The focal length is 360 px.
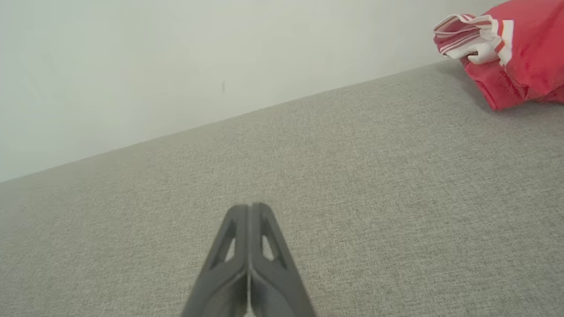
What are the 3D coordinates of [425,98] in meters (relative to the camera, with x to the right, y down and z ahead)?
(0.136, -0.055, 0.360)

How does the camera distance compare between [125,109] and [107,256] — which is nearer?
[107,256]

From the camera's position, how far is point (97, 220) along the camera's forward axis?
0.291 meters

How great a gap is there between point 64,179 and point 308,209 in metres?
0.293

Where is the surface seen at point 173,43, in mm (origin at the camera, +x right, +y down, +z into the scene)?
(-178, -187, 611)

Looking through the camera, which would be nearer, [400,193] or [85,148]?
[400,193]

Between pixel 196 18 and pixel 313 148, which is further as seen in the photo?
pixel 196 18

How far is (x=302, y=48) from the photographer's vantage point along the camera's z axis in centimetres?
61.7

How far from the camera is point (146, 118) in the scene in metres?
0.662

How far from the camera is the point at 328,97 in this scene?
43.8 centimetres

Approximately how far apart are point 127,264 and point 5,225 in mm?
177

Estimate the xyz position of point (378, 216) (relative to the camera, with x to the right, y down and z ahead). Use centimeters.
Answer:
(6.0, 3.6, 22.8)

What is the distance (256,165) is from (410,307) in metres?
0.185

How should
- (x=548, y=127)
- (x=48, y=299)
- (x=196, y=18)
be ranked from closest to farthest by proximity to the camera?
1. (x=48, y=299)
2. (x=548, y=127)
3. (x=196, y=18)

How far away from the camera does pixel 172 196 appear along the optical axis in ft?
0.991

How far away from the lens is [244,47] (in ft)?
2.018

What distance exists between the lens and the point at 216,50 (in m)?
0.617

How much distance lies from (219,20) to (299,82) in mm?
159

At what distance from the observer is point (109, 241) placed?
0.260 m

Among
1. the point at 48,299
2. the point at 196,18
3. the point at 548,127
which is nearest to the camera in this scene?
the point at 48,299

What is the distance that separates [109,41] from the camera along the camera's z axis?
0.608 meters

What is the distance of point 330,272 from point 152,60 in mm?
540

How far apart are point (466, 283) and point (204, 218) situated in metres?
0.174
